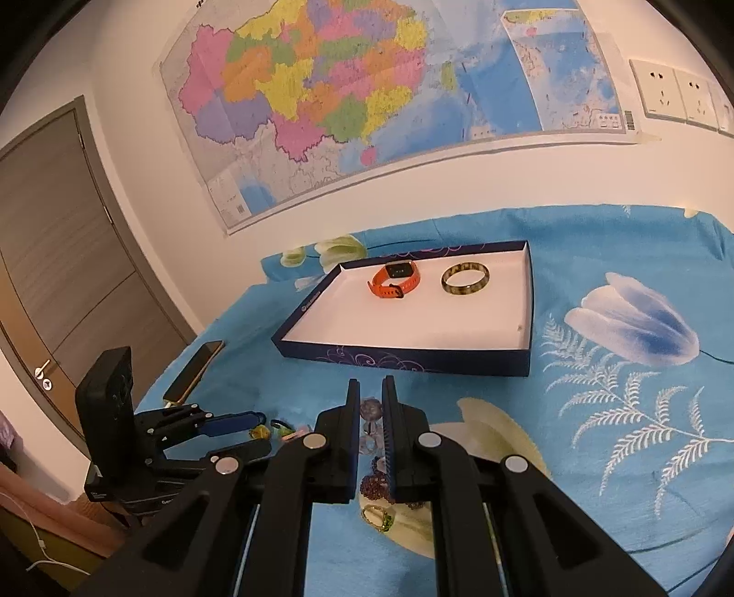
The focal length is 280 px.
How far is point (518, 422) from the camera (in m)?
0.17
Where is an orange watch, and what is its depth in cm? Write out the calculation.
Pixel: (403, 268)
Opposite edges: (375, 295), (415, 265)
Size in pixels = sqrt((415 - 375)**2 + (295 - 265)**2) = 50 px
Actual size ~ 7.0 cm
Depth = focal length * actual size / size in pixels = 280 * 7.0 / 50 = 39.2 cm
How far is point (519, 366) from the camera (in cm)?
19.6
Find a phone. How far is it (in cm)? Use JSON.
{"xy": [187, 380], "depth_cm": 40.2}
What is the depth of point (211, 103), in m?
0.44
